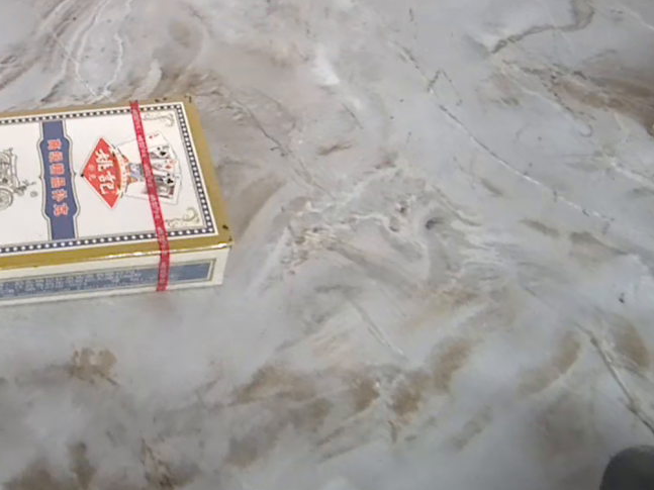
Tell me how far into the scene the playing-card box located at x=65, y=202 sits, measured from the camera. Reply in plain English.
The playing-card box located at x=65, y=202 lies at roughly 190 millimetres from the camera.

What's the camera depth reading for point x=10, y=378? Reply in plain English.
Measured from the camera, point x=10, y=378 is 174 millimetres away.

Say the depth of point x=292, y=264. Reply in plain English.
Looking through the camera, point x=292, y=264 is about 223 millimetres away.

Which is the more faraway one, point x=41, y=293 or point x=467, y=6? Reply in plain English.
Of the pair point x=41, y=293 and point x=467, y=6, the one farther out is point x=467, y=6.

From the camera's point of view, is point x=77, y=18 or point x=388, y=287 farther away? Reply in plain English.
Ranking point x=388, y=287 and point x=77, y=18 by depth, the farther comes out as point x=77, y=18.

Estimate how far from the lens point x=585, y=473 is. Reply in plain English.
The camera is separated from point x=585, y=473 by 210 millimetres.

